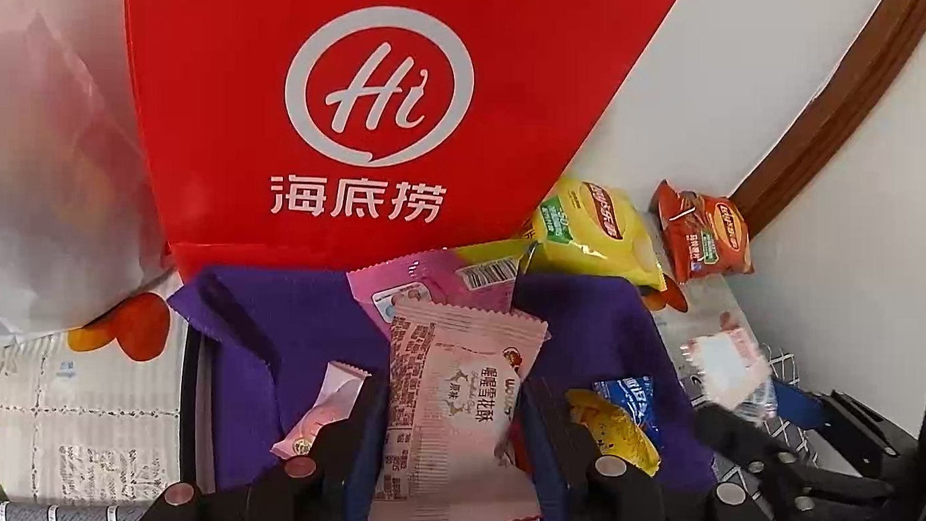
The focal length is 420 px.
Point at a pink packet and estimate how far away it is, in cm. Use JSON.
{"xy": [477, 275], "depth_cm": 22.9}
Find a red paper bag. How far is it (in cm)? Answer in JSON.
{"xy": [380, 29], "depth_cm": 13.9}
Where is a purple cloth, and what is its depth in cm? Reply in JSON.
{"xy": [279, 327], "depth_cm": 23.7}
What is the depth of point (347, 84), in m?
0.158
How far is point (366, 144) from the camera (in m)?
0.187
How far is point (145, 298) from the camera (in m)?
0.224
